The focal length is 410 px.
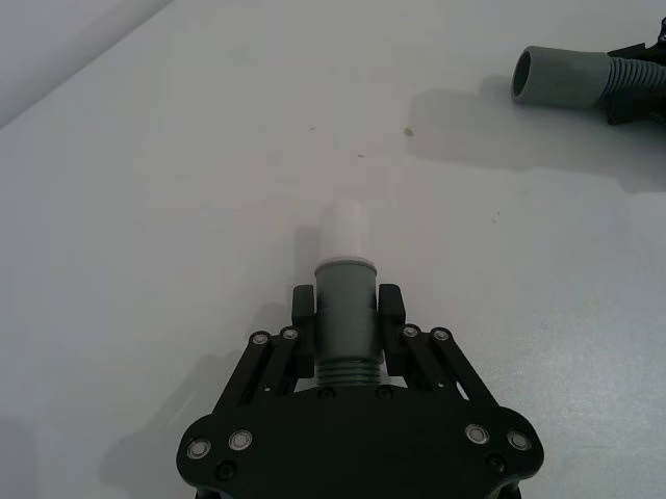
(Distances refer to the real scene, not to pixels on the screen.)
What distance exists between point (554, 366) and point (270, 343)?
0.348 feet

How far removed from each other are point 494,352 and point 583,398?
0.037 meters

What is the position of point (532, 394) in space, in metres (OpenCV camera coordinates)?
(0.073, 0.052, 0.147)

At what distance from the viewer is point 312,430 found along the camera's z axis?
0.316ft

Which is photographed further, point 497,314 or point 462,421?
point 497,314

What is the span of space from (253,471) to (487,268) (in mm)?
123

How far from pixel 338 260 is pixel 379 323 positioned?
0.028 meters

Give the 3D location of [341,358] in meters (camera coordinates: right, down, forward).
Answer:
(0.003, 0.036, 0.139)

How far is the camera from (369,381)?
5.41 inches

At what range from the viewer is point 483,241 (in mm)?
176

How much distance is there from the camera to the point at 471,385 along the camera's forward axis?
0.118m

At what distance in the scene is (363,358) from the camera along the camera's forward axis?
140 millimetres

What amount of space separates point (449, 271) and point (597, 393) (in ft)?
0.231

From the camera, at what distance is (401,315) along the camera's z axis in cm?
14.6

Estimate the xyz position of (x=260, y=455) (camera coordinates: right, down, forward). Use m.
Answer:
(-0.016, 0.046, 0.091)

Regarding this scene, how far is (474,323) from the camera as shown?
6.21 inches

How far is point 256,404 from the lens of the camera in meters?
0.104

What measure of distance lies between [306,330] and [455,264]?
7.0 cm

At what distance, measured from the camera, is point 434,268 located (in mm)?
170
